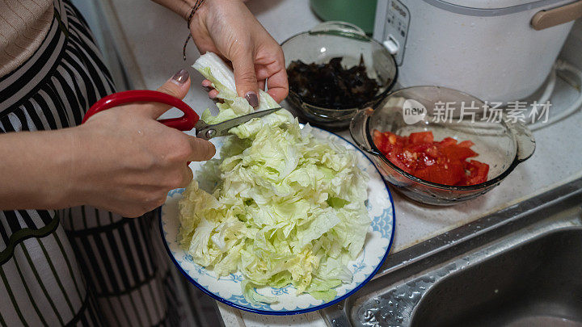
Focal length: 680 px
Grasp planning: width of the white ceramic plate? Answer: 0.227 meters
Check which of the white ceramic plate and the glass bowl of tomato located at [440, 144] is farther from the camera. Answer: the glass bowl of tomato
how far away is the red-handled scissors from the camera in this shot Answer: 0.678 meters
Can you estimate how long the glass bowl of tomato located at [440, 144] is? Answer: 0.214 meters
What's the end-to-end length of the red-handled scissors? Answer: 0.183 meters
